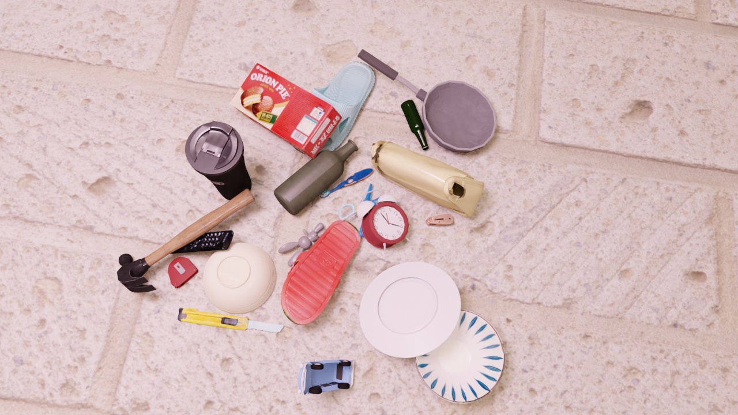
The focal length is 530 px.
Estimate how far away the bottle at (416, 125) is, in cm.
121.8
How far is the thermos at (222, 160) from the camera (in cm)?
106.9
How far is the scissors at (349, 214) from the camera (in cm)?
115.0
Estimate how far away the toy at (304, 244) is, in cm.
112.6
